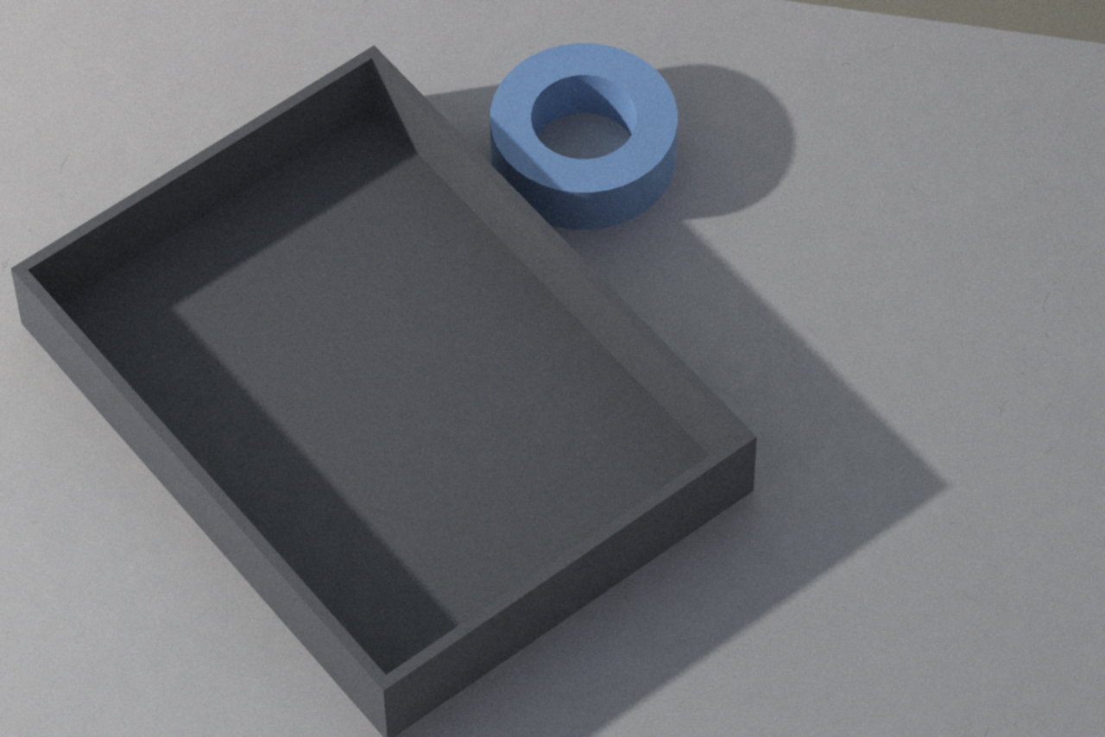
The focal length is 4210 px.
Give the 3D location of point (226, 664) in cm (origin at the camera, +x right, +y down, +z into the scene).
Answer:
(-9.2, 8.4, 118.9)

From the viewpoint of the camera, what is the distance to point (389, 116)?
1287mm

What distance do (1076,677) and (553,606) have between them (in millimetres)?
148

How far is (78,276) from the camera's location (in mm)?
1250

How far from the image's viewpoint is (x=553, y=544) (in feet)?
3.959

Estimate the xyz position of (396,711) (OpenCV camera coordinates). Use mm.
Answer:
(-43, 95, 1165)

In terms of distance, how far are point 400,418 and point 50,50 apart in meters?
0.179

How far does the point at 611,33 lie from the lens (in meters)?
1.315

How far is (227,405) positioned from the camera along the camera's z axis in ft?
4.049

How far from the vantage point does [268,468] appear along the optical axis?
1.222 metres

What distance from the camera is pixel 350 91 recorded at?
1.278m

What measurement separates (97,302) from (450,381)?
10.9 cm

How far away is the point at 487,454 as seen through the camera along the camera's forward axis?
122.4 centimetres

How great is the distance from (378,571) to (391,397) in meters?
0.060

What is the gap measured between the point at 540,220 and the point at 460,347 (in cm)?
4.5

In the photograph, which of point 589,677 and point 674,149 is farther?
point 674,149

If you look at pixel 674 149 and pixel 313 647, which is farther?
pixel 674 149

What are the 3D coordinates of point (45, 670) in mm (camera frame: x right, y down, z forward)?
(-143, 85, 1188)

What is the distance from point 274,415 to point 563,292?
0.306 feet

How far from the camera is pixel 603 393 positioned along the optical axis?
123.6 cm
